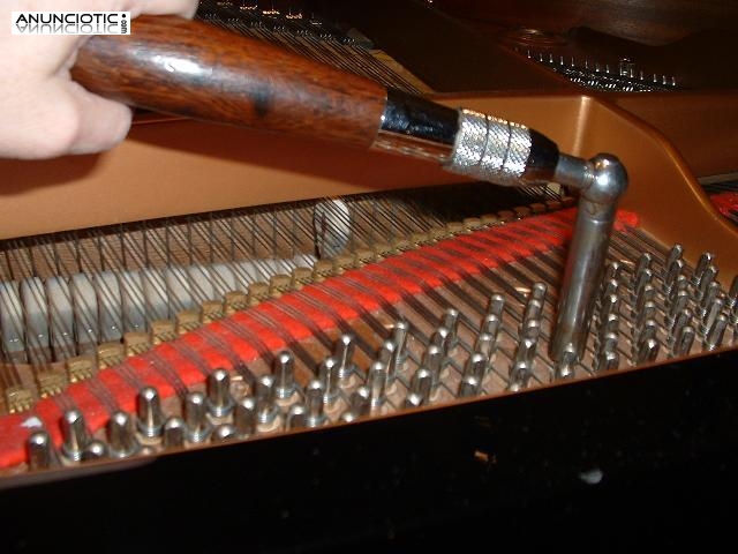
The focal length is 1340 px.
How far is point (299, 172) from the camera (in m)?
0.75
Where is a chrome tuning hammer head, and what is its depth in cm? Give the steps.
Position in the image: (585, 246)
Opposite edges: (562, 359), (601, 154)
Size in pixels = √((601 - 562)² + (359 - 154)²) = 209 px
Physical size ≈ 10.2 cm
Depth = focal length × physical size / size in pixels = 1340 × 10.2 / 209 = 65.4 cm
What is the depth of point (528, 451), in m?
0.56
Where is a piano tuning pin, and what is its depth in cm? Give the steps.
Position in the image: (74, 435)
Opposite edges: (73, 410), (74, 461)
Size in pixels = √((74 - 73)² + (461 - 410)²) = 51 px
Physical size ≈ 2.2 cm
Depth = focal length × physical size / size in pixels = 1340 × 2.2 / 51 = 57.8 cm
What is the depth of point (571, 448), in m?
0.57
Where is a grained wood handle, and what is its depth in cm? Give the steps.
Position in the image: (228, 81)
Opposite edges: (81, 51), (381, 113)
Size in pixels = √((381 - 81)² + (113 - 51)²) = 306 px
Physical size ≈ 12.4 cm
Depth = focal length × physical size / size in pixels = 1340 × 12.4 / 306 = 54.3 cm
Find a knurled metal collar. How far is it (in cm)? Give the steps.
Position in the image: (489, 149)
Opposite edges: (456, 137), (527, 161)
Size in pixels = √((527 - 456)² + (161 - 137)²) = 75 px
Physical size ≈ 3.4 cm
Depth = focal length × physical size / size in pixels = 1340 × 3.4 / 75 = 60.7 cm
